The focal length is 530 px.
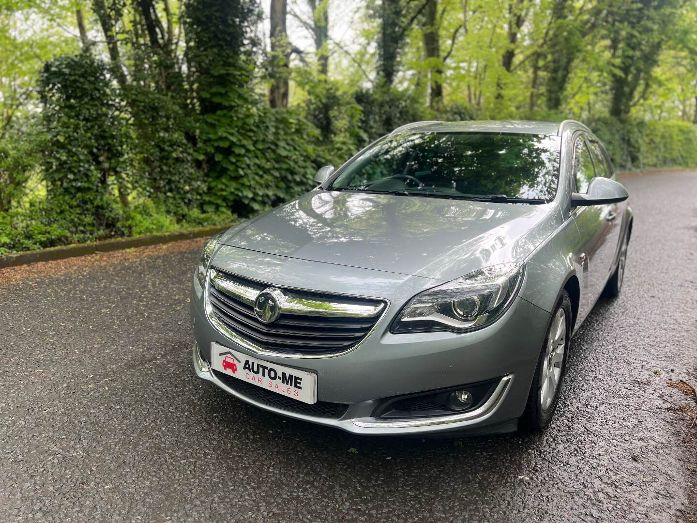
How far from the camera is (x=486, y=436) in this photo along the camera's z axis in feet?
8.46

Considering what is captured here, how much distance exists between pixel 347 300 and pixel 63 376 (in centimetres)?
211

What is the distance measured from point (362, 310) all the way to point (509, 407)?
0.79 meters

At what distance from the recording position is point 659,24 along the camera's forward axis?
1981 centimetres

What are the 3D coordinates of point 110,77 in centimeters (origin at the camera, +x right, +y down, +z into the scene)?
(-315, -243, 702)

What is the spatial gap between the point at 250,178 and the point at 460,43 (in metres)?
12.2

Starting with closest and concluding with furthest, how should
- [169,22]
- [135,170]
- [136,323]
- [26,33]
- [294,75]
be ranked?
[136,323]
[135,170]
[169,22]
[294,75]
[26,33]

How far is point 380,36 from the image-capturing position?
519 inches

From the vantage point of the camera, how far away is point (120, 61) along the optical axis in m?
7.35

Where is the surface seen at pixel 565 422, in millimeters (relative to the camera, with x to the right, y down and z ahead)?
(1165, 863, 2857)

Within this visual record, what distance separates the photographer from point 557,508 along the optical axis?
219cm

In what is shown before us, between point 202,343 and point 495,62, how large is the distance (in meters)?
16.2

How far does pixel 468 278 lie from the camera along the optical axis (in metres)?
2.29

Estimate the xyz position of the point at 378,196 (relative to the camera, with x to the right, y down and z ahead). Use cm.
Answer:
(20, -42, 345)

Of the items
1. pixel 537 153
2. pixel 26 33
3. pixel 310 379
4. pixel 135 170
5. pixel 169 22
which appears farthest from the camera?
pixel 26 33

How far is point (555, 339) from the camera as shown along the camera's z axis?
2754mm

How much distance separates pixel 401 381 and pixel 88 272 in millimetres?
4504

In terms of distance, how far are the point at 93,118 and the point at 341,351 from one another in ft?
19.5

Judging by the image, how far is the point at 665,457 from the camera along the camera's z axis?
256 centimetres

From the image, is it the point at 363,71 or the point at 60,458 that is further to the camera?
the point at 363,71

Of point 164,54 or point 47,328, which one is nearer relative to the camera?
point 47,328

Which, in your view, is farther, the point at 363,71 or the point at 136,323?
the point at 363,71

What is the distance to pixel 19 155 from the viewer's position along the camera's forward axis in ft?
20.0
